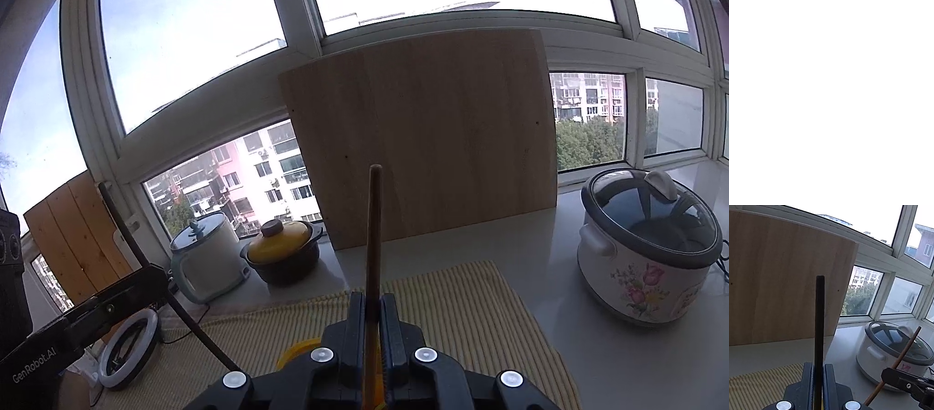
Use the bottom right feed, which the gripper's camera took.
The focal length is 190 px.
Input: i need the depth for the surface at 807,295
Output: 66.5 centimetres.
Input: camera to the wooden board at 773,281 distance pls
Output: 56.2 centimetres.
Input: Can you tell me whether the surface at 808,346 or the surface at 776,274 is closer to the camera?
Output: The surface at 776,274.
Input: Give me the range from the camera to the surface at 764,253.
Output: 51.0 centimetres.
